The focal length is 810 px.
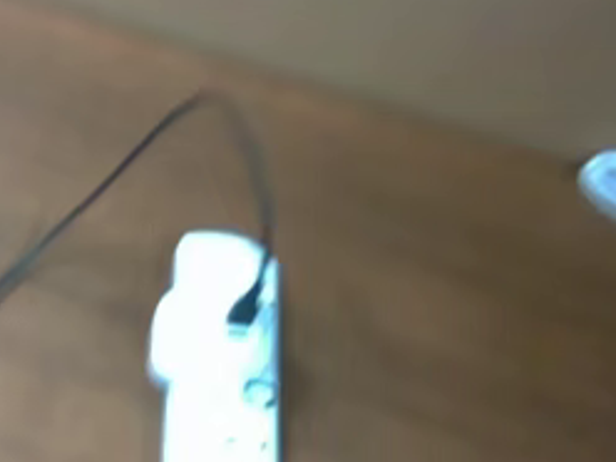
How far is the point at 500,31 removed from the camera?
1.919 ft

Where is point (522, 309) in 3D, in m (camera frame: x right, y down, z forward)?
(0.149, 0.056, 0.594)

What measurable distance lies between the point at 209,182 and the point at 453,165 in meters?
0.20

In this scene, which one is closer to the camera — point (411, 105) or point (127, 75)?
point (127, 75)

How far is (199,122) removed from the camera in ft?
1.95

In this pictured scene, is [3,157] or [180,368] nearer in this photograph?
[180,368]

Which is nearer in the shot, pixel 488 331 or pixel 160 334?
pixel 160 334

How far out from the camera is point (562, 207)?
0.66m

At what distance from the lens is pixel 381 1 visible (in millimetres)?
575

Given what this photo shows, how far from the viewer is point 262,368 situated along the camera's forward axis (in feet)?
1.60

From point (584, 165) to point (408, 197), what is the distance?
159 millimetres

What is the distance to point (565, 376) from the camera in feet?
1.89

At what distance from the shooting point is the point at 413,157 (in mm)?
638

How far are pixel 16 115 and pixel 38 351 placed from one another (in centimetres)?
18.0

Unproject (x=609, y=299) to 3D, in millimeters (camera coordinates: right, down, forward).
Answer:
(217, 51, 623)

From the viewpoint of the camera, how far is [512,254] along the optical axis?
2.024 ft

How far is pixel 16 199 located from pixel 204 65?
0.19 meters
